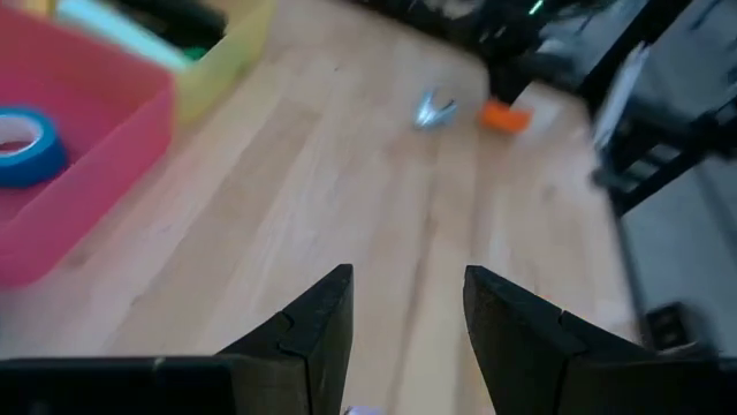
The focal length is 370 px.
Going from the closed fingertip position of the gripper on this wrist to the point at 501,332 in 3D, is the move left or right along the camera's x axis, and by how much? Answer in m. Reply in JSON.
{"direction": "right", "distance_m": 0.018}

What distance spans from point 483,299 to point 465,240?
0.938 ft

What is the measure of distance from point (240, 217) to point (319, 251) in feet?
0.239

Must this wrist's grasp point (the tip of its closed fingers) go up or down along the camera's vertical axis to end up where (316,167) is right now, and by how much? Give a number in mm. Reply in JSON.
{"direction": "up", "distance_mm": 63}

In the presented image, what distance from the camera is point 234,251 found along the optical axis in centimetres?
29.4

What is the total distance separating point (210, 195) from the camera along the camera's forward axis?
318 millimetres

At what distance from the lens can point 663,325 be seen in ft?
1.128

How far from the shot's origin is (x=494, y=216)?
1.311 feet

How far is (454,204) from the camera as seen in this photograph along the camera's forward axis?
1.289ft

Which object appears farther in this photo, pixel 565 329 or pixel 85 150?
pixel 85 150

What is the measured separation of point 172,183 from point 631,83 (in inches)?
24.81

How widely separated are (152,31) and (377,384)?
1.377 ft

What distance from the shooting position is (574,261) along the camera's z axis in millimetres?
395

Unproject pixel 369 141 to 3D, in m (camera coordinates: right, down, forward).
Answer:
(-0.003, -0.078, 0.414)

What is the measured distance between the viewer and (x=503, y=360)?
0.263 feet

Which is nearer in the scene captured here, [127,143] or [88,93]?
[127,143]

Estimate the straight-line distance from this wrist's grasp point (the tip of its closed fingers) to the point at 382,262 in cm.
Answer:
21.9

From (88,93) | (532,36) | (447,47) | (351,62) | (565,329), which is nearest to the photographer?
(565,329)

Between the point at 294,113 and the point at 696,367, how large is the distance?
407 mm

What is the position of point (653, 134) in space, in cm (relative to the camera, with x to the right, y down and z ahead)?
(47.9, -13.2, 62.7)

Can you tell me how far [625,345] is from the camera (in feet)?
0.203

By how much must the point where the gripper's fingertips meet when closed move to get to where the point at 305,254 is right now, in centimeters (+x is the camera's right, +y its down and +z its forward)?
(-6.5, 1.6, 20.1)

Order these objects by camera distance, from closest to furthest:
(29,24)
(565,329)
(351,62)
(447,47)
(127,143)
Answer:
(565,329)
(127,143)
(29,24)
(351,62)
(447,47)

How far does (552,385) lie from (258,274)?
255 millimetres

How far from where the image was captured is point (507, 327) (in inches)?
3.08

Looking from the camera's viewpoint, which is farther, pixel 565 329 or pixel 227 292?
pixel 227 292

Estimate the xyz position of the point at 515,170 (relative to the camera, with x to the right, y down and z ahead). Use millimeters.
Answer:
(177, -52, 458)
